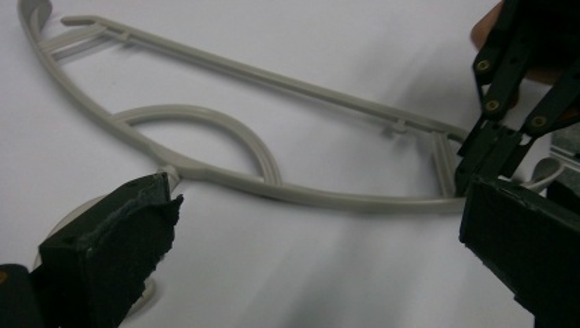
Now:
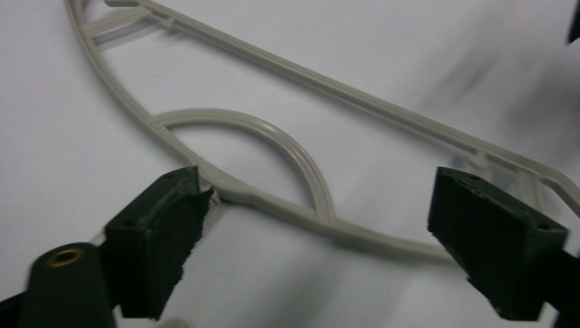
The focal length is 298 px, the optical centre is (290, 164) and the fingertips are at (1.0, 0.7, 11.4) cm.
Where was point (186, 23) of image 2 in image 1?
[141, 36]
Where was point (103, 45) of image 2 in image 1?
[63, 60]
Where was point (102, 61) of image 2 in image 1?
[62, 73]
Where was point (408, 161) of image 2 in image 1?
[342, 133]
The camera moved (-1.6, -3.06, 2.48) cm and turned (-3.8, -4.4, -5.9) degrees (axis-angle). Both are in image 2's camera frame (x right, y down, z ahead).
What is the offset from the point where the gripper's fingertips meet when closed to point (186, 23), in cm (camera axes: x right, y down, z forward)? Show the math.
Same point in image 1: (141, 36)
Lens distortion: small
Corrected for the turn = (141, 36) rotated by (3.8, 4.4, 5.9) degrees = (179, 3)
Parallax in y = 3 - 23 = -20 px
Pixels from centre = 3 - 164 = -161 px
Depth = (focal length * move down - pixels from centre * move ahead) / parallax = (298 * (-3.06) - (-161) * 2.48) / (-20) = (-911.88 - (-399.28)) / (-20) = -512.6 / (-20) = 25.6 cm
Right of the camera = (x - centre x) * depth / focal length = (186 - 290) * 25.6 / 298 = -8.9 cm
Down from the camera = (y - centre y) * depth / focal length = (23 - 164) * 25.6 / 298 = -12.1 cm
Offset = (right, down, depth) - fingertips = (-8.9, -12.1, 25.6) - (1.0, 0.7, 11.4) = (-9.9, -12.8, 14.2) cm
Between the fingers? no
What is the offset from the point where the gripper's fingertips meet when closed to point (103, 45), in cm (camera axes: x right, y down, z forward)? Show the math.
Same point in image 1: (63, 60)
Lens distortion: small
Corrected for the turn = (63, 60) rotated by (3.8, 4.4, 5.9) degrees = (104, 22)
Parallax in y = 22 - 45 = -23 px
Pixels from centre = 22 - 164 = -142 px
Depth = (focal length * move down - pixels from centre * move ahead) / parallax = (298 * (-3.06) - (-142) * 2.48) / (-23) = (-911.88 - (-352.16)) / (-23) = -559.72 / (-23) = 24.3 cm
Right of the camera: about -15.4 cm
Down from the camera: about -9.8 cm
Offset = (right, down, depth) - fingertips = (-15.4, -9.8, 24.3) - (1.0, 0.7, 11.4) = (-16.4, -10.5, 12.9) cm
Between the fingers? no
